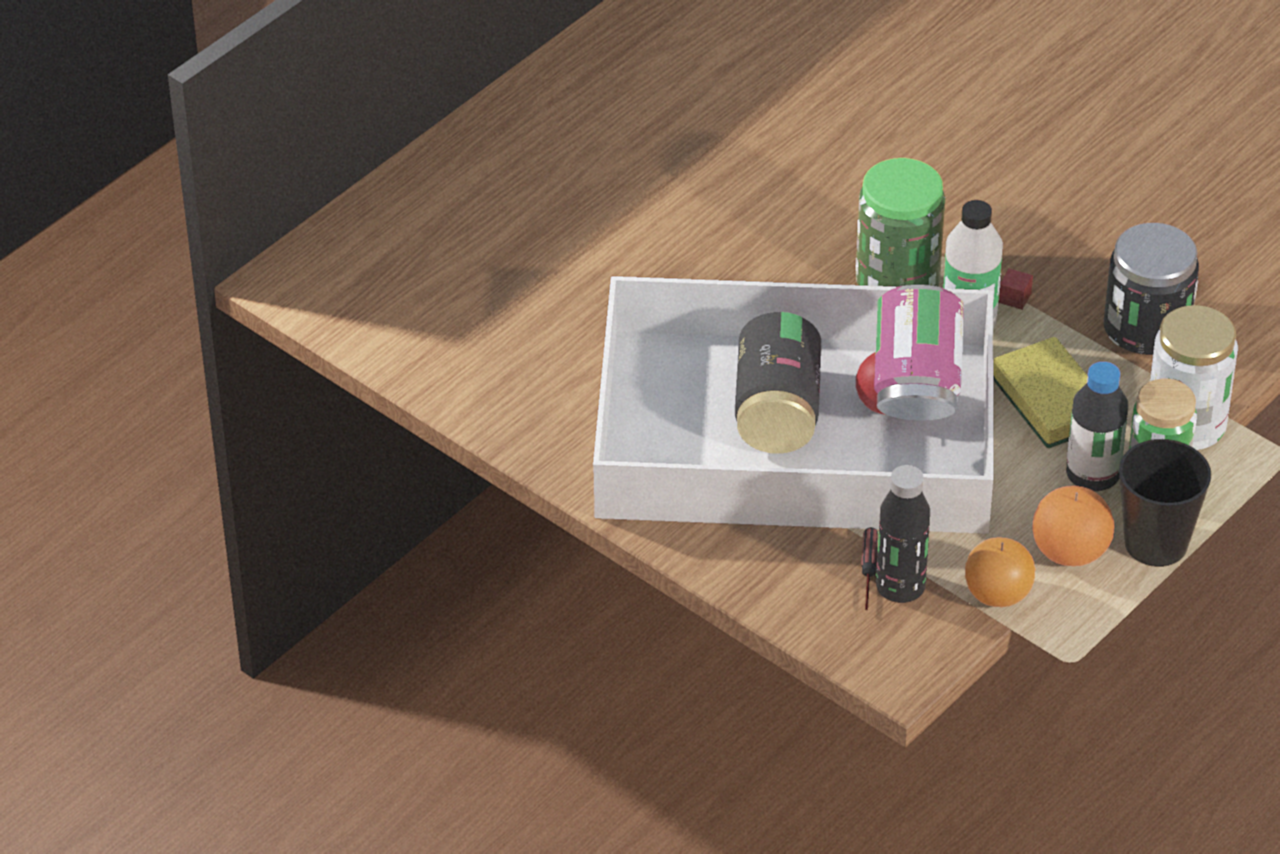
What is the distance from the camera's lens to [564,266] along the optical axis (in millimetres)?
4044

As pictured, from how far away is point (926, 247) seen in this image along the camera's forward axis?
3943 mm

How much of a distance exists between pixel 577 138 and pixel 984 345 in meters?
0.528

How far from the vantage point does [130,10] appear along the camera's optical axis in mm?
4901

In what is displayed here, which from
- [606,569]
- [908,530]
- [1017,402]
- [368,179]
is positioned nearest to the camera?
[908,530]

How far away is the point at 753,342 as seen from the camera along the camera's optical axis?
12.643 feet

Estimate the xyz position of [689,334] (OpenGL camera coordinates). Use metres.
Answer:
(0.050, 0.094, -3.967)

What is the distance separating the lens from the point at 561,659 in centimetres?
447.1

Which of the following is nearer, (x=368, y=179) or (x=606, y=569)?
(x=368, y=179)

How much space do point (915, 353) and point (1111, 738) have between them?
0.793 m

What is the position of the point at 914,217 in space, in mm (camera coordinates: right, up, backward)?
(273, 209, -3910)

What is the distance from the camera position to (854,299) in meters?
3.919

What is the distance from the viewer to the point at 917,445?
3856 millimetres

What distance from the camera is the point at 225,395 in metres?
4.136

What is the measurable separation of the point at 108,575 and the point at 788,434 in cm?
107.9

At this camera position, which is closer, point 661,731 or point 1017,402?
point 1017,402

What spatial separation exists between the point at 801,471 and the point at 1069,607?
284 millimetres
